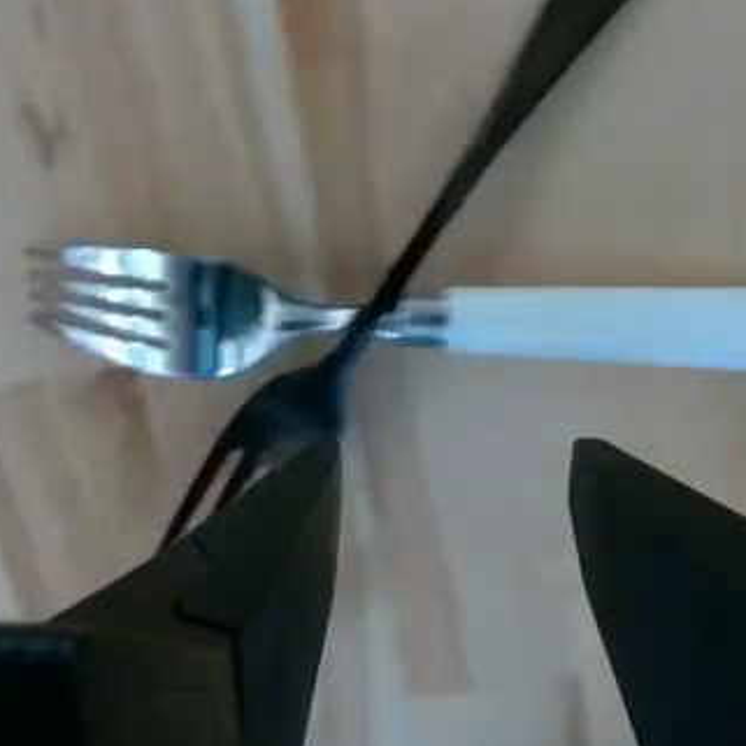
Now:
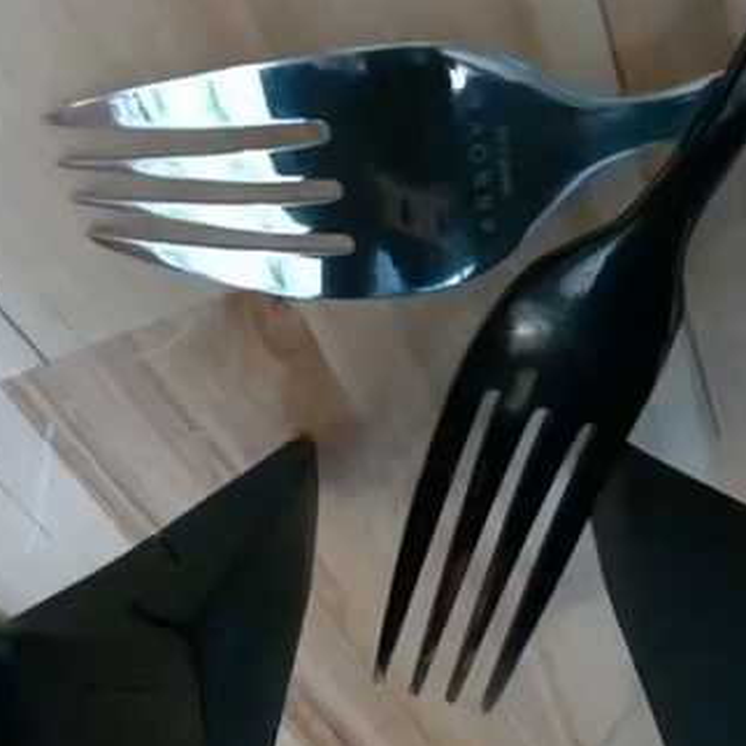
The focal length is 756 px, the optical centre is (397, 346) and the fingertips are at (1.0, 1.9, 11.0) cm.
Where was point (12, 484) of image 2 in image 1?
out of view
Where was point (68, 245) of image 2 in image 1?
[18, 321]
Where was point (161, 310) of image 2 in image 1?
[61, 370]
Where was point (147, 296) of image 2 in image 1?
[55, 360]
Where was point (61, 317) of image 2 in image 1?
out of view
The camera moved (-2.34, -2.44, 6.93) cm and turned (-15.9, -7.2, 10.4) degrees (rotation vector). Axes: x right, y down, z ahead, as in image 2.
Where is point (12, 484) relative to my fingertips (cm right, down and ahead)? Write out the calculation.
Same point in image 1: out of view, so can't triangulate
Estimated depth ≈ 11.1 cm
Right of the camera = (x - centre x) × depth / focal length = (12 - 397) × 11.1 / 756 = -5.7 cm
Down from the camera = (y - centre y) × depth / focal length = (484 - 346) × 11.1 / 756 = 2.0 cm
Offset = (right, down, depth) - fingertips = (-5.7, 2.0, 11.1) - (1.0, 1.9, 11.0) = (-6.7, 0.1, 0.1) cm
Between the fingers? no
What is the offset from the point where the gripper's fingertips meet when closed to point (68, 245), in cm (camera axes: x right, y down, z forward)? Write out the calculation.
Same point in image 1: (18, 321)
Lens distortion: small
Corrected for the turn = (18, 321) rotated by (15.9, 7.2, -10.4) degrees = (102, 173)
Disparity in y = 173 - 245 = -72 px
Pixels from centre = 173 - 346 = -173 px
Depth = (focal length × move down - pixels from centre × move ahead) / disparity = (756 × (-2.44) - (-173) × 6.93) / (-72) = (-1844.64 - (-1198.89)) / (-72) = -645.75 / (-72) = 9.0 cm
Right of the camera = (x - centre x) × depth / focal length = (68 - 397) × 9.0 / 756 = -3.9 cm
Down from the camera = (y - centre y) × depth / focal length = (245 - 346) × 9.0 / 756 = -1.2 cm
Offset = (right, down, depth) - fingertips = (-3.9, -1.2, 9.0) - (1.0, 1.9, 11.0) = (-4.9, -3.1, -2.0) cm
Between the fingers? no
